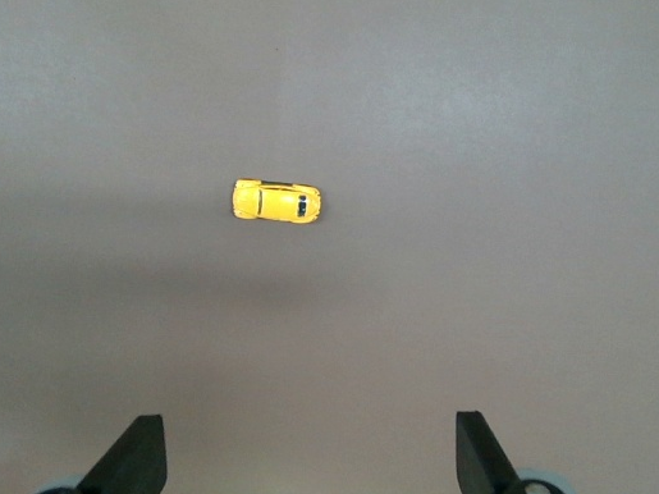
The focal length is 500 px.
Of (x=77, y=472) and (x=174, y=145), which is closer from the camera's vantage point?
(x=174, y=145)

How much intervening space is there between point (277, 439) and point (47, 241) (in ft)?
1.31

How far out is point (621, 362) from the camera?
0.63 metres

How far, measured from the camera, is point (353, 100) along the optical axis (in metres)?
0.58

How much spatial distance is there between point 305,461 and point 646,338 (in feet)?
1.58

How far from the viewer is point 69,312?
0.66 m

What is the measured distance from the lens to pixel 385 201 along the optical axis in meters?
0.61

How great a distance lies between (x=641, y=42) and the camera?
1.796ft

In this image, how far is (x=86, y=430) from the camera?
0.70 metres

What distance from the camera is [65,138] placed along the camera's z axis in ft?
2.02

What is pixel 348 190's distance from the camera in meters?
0.61

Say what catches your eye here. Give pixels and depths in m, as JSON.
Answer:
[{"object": "car", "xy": [274, 202], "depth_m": 0.572}]

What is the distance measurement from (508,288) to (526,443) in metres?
0.22

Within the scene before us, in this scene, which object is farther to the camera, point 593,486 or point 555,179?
point 593,486

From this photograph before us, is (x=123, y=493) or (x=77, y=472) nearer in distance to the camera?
(x=123, y=493)

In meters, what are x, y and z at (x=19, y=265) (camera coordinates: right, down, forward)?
(-0.403, 0.024, 0.653)

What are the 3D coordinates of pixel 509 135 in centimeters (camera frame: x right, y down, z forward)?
(21.5, -13.3, 58.0)

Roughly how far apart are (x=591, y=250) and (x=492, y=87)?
236 millimetres
